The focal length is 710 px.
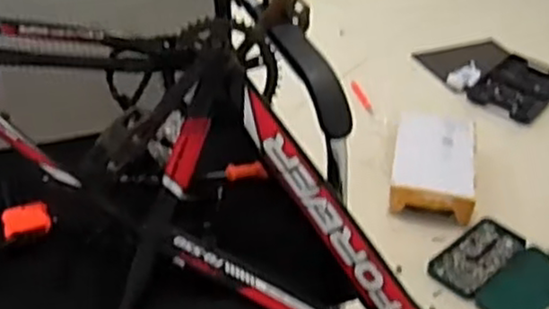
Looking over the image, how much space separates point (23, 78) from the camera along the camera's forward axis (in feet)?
3.229

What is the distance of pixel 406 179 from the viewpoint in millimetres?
1694

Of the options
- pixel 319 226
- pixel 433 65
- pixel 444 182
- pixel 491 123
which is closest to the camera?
pixel 319 226

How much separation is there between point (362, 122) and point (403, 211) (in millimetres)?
297

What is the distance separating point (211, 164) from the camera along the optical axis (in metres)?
1.034

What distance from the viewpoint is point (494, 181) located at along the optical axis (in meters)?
1.759

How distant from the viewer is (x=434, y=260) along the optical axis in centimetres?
154.5

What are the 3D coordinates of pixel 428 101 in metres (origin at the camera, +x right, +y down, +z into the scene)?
(0.451, -0.156, 2.074)

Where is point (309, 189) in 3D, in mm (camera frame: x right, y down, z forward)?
(44, 43, 873)

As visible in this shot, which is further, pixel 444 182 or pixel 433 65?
pixel 433 65

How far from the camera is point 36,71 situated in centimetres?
98.6

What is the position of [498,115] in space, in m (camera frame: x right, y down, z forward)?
(0.648, -0.113, 2.041)

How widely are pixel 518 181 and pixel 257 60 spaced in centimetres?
105.4

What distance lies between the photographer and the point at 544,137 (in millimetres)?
1952

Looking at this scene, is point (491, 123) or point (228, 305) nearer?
point (228, 305)

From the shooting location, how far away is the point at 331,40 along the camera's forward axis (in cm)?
248.7

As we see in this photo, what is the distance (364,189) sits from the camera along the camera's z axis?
5.576 ft

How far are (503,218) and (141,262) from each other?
1.082 metres

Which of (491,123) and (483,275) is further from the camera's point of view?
(491,123)

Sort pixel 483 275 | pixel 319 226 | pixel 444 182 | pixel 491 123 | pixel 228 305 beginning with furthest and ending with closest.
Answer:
pixel 491 123, pixel 444 182, pixel 483 275, pixel 319 226, pixel 228 305

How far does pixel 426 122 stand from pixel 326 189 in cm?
101.8

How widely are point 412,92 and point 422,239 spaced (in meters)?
0.600

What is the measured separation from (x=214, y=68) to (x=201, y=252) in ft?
0.725
